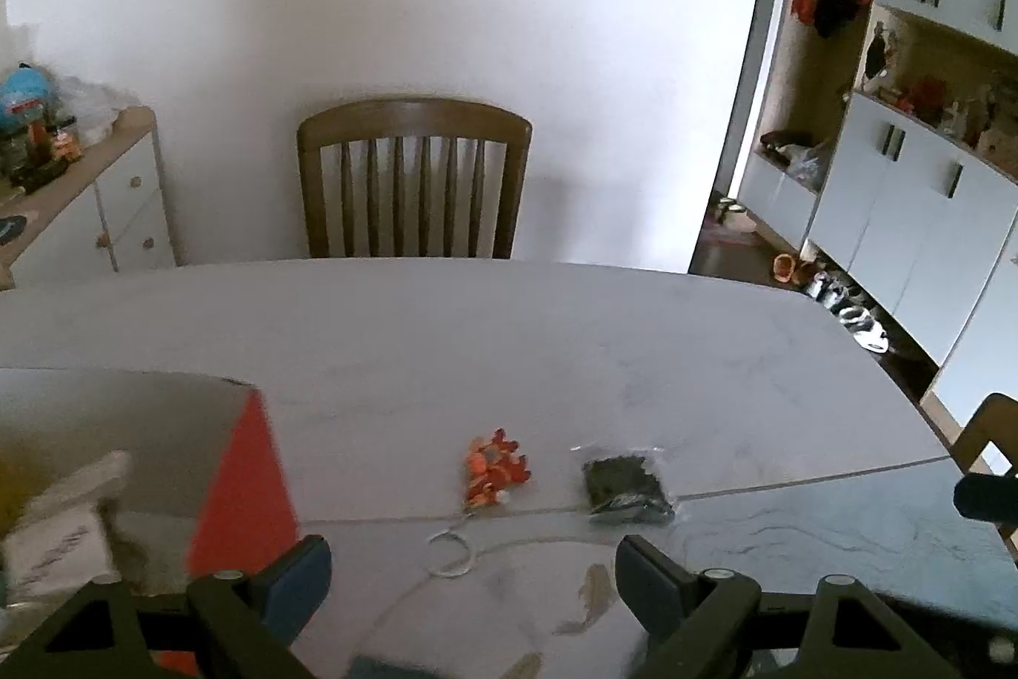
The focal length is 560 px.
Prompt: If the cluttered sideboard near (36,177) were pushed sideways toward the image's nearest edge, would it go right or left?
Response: left

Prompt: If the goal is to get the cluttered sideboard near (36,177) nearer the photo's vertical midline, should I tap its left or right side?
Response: left

